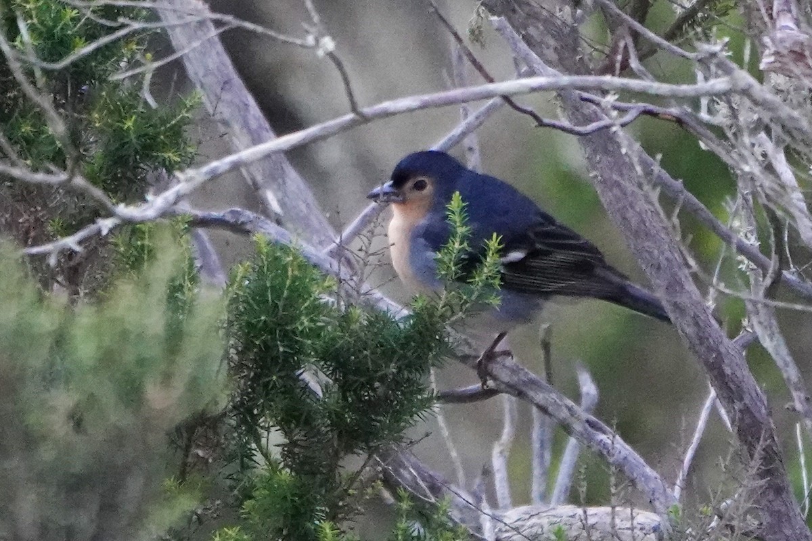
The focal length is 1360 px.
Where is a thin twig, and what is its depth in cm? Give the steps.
Location: (541, 430)
Edge pixels: (538, 503), (548, 324)
Apparent span = √((548 − 538)² + (503 − 324)²) = 179 px
True span ≈ 8.8 cm
Distance = focal length × true span / apparent span = 1360 × 8.8 / 179 = 66.9 cm
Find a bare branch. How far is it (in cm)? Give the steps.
Location: (579, 427)
Edge pixels: (471, 356), (674, 500)
Apparent span = √((674 − 471)² + (500 − 356)²) = 249 px
True span ≈ 10.2 cm
Distance = focal length × true span / apparent span = 1360 × 10.2 / 249 = 55.7 cm
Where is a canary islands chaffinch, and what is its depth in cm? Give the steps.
Location: (518, 228)
Edge pixels: (379, 187), (666, 318)
Apparent span = √((666 − 379)² + (318 − 187)²) = 315 px
True span ≈ 15.5 cm
Distance = focal length × true span / apparent span = 1360 × 15.5 / 315 = 66.9 cm
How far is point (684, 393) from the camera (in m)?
0.842
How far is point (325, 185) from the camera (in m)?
0.818
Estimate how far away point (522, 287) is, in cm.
65.9
